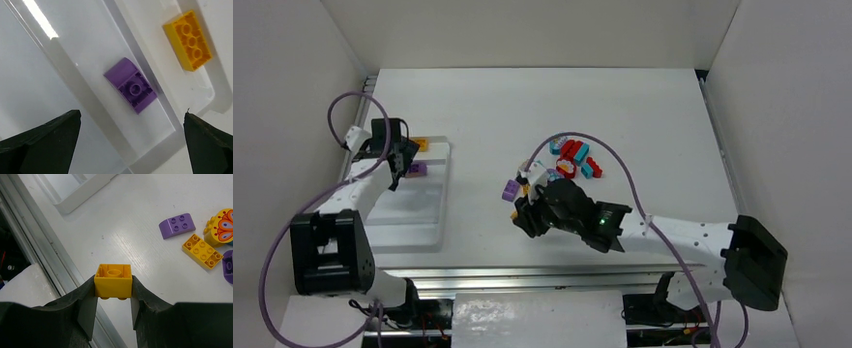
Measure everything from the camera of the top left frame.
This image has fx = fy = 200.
axial distance tip to the purple brick at 131,89 (cm) ... 5.7
the orange brick at 189,40 fingertip range (cm) ... 13.5
